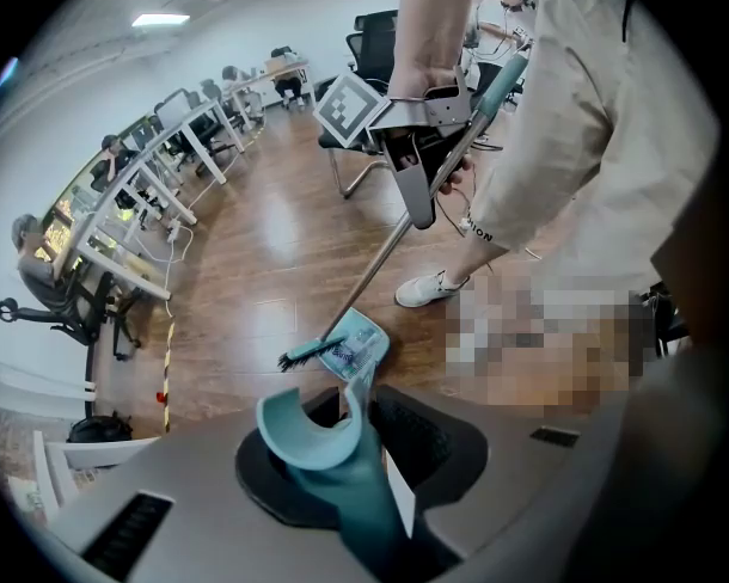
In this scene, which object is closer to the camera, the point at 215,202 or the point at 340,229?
the point at 340,229

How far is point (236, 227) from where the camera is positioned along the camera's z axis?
40.70 inches

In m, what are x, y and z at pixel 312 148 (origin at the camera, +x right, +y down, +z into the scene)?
(-0.449, -1.262, 1.312)

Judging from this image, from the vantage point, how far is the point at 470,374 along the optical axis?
2.056 ft

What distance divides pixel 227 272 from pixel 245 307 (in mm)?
290

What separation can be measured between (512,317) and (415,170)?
0.852 meters

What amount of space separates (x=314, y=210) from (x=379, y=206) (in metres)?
0.382

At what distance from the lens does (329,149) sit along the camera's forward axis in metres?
0.696

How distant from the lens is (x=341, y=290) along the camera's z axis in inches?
31.62

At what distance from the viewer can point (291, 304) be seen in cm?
79.7

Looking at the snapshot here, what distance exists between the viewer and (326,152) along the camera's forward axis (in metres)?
1.258

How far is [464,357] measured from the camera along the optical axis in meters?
0.653

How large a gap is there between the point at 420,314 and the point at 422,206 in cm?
60.2

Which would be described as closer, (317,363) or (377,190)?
(317,363)

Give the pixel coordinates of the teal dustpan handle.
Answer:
(320, 434)

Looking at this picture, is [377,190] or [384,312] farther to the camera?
[377,190]

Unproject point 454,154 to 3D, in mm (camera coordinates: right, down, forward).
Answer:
(103, -156, 165)

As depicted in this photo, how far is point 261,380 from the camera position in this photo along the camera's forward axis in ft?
2.200
